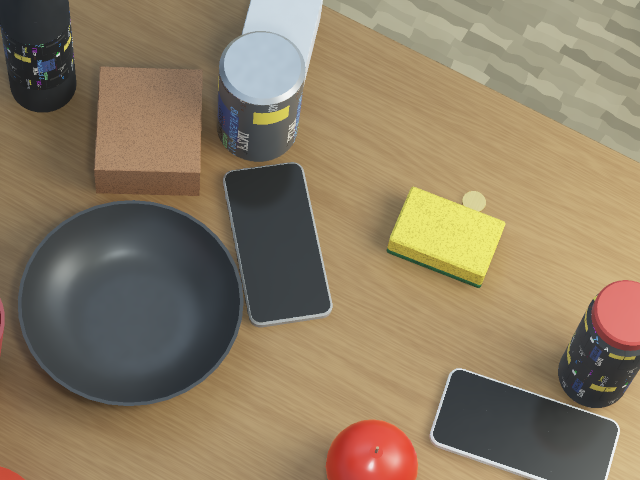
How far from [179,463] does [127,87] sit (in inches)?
13.36

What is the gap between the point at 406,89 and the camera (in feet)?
5.397

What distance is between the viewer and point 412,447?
143.9cm

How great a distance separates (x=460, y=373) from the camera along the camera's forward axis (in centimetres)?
151.7

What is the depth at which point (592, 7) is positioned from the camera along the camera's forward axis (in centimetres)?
263.9

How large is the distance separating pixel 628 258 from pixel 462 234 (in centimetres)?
15.6

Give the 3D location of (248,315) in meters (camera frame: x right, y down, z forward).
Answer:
(-0.062, 0.065, 1.529)

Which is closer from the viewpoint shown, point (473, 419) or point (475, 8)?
point (473, 419)

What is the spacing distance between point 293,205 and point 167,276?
5.12 inches

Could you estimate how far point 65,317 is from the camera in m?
1.514

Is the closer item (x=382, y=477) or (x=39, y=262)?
(x=382, y=477)

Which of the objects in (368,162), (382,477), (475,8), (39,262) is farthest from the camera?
(475,8)

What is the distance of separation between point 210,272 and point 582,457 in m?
0.353

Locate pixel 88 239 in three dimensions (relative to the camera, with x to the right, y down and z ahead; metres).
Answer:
(-0.200, 0.000, 1.533)

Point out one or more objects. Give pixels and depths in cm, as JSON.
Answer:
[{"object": "bowl", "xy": [130, 303], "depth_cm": 152.7}, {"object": "jar", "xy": [604, 347], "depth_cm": 141.1}]

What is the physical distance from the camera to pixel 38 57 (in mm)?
1521

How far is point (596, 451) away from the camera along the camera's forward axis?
1.495 metres

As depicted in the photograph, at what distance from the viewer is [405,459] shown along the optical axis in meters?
1.423
